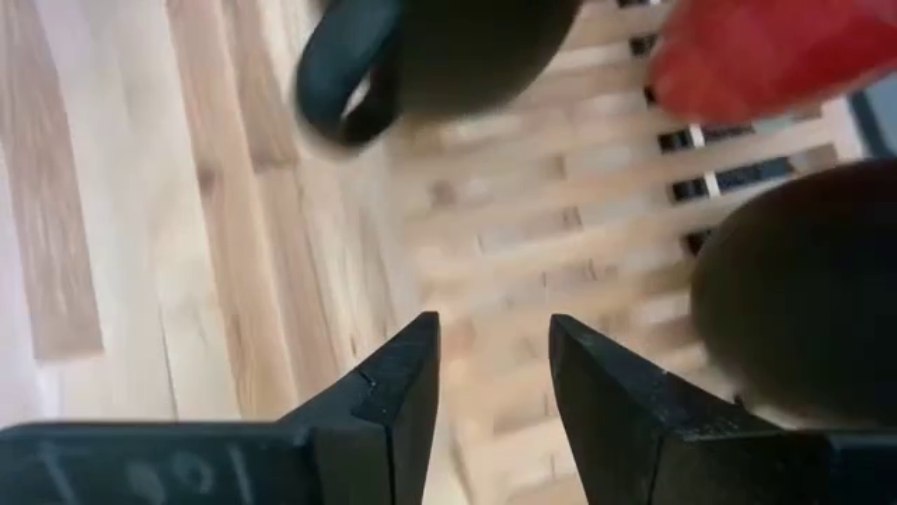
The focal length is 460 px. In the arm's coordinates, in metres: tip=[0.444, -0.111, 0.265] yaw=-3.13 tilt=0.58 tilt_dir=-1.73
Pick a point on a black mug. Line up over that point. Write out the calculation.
Black mug: pixel (433, 56)
Spot straight below the gripper: (429, 346)
Offset right in the picture: about -0.015 m
Offset up in the picture: about 0.092 m
Picture right, in the arm's axes = (cos(yaw), sin(yaw)) = (cos(-3.13), sin(-3.13)) = (-1.000, -0.012)
Picture up, in the arm's axes = (-sin(yaw), cos(yaw)) = (0.012, -1.000)
Move = offset right * picture right + offset up * picture up = -0.015 * (-1.000, -0.012) + 0.092 * (0.012, -1.000) = (0.016, -0.092) m
Goal = tip + move = (0.444, -0.111) + (0.016, -0.092) = (0.460, -0.203) m
Distance to move = sqrt(0.016^2 + (-0.092)^2) = 0.093 m
Lined up before moving (within 0.02 m)? 0.093 >= 0.02, so no
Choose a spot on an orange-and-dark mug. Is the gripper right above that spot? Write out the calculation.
Orange-and-dark mug: pixel (806, 296)
Spot straight below the gripper: (429, 346)
Offset right in the picture: about 0.115 m
Offset up in the picture: about 0.014 m
Picture right, in the arm's axes = (cos(yaw), sin(yaw)) = (cos(-3.13), sin(-3.13)) = (-1.000, -0.012)
Picture up, in the arm's axes = (-sin(yaw), cos(yaw)) = (0.012, -1.000)
Move = offset right * picture right + offset up * picture up = 0.115 * (-1.000, -0.012) + 0.014 * (0.012, -1.000) = (-0.115, -0.015) m
Goal = tip + move = (0.444, -0.111) + (-0.115, -0.015) = (0.329, -0.126) m
Distance to move = sqrt((-0.115)^2 + (-0.015)^2) = 0.116 m
Lined up (within 0.02 m)? 0.116 >= 0.02, so no
